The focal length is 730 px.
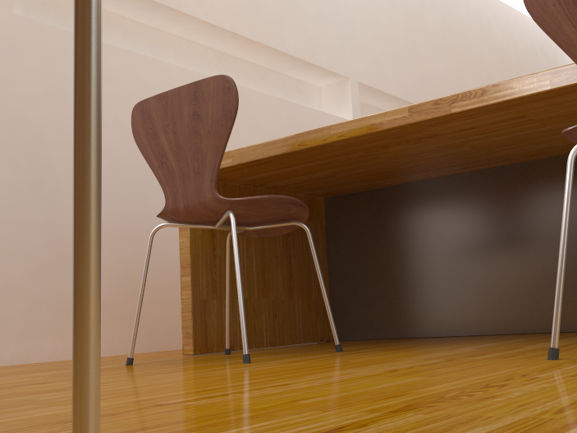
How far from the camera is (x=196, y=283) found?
229 centimetres

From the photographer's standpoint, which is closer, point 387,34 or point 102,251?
point 102,251

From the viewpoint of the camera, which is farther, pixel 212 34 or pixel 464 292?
pixel 212 34

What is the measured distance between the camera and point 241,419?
2.25ft

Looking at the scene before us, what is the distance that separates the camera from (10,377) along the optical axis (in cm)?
168

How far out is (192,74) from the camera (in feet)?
10.6

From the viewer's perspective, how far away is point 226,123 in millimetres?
1764

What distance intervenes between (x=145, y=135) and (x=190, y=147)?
0.18 meters

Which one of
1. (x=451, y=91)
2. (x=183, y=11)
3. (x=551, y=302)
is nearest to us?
(x=551, y=302)

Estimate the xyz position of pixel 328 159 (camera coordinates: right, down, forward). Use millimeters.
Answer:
(121, -171, 2187)

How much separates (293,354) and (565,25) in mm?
1091

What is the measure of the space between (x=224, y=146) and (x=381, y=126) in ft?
1.35

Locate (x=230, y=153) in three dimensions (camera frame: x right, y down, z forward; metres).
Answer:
(-0.18, -0.19, 2.21)

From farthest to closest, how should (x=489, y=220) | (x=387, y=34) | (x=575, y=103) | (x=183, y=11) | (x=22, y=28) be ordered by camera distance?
(x=387, y=34) → (x=183, y=11) → (x=22, y=28) → (x=489, y=220) → (x=575, y=103)

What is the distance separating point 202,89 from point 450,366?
37.8 inches

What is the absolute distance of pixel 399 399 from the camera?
2.50 feet

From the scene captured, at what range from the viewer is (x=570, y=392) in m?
0.73

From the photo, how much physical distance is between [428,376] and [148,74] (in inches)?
91.1

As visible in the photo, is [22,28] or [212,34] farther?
[212,34]

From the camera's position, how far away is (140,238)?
289 cm

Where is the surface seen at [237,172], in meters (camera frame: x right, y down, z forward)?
(-0.16, -0.14, 2.31)

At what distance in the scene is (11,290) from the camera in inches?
96.4

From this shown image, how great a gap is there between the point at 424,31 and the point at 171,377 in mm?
4259
